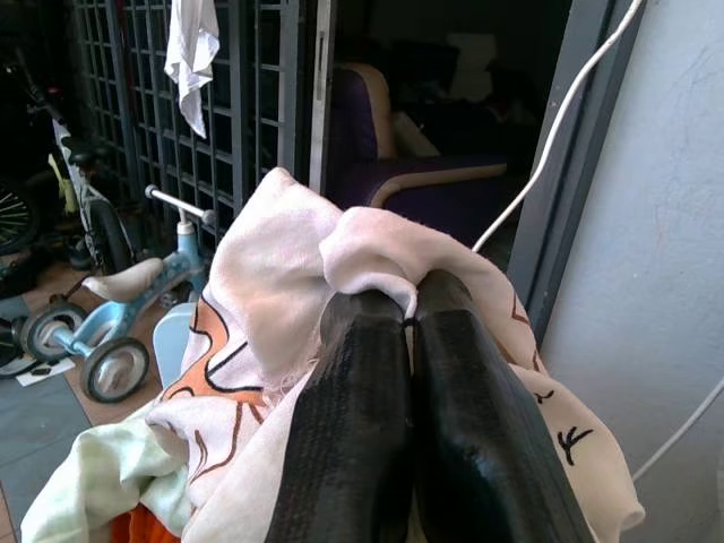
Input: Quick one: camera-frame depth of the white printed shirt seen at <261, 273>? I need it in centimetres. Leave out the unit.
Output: 10.9
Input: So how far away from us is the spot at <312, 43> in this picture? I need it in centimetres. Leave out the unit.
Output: 116.6
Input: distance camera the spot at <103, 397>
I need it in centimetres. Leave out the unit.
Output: 114.4
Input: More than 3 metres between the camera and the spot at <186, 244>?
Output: No
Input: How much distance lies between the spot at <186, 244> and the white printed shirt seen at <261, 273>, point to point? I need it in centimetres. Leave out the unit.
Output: 138.2
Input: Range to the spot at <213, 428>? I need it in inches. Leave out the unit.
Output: 4.5
